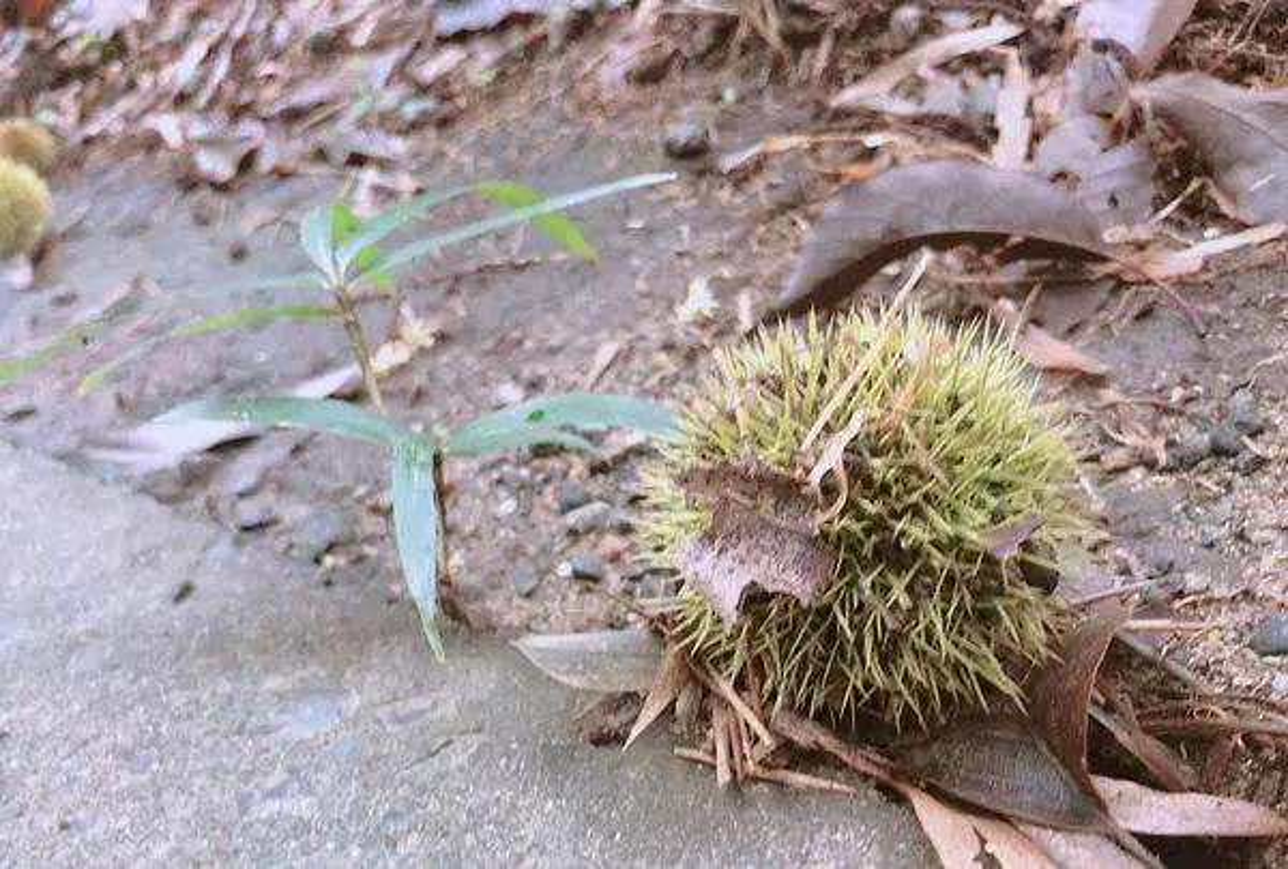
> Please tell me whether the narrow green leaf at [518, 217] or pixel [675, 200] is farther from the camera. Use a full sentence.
Depth comparison of the narrow green leaf at [518, 217] and pixel [675, 200]: the farther is pixel [675, 200].
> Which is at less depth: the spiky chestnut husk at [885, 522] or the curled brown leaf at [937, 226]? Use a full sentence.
Of the two, the spiky chestnut husk at [885, 522] and the curled brown leaf at [937, 226], the one nearest the camera is the spiky chestnut husk.
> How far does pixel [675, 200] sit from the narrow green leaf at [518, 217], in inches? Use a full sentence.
The estimated distance from pixel [675, 200] to the narrow green leaf at [518, 217] is 4.7 inches.
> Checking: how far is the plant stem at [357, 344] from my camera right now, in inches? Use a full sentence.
The plant stem at [357, 344] appears at a camera distance of 14.4 inches.
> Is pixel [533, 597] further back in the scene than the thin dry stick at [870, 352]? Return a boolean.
true
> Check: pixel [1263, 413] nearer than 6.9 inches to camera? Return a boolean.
false
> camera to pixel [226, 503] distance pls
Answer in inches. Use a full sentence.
Pixel [226, 503] has a depth from the camera of 15.5 inches.
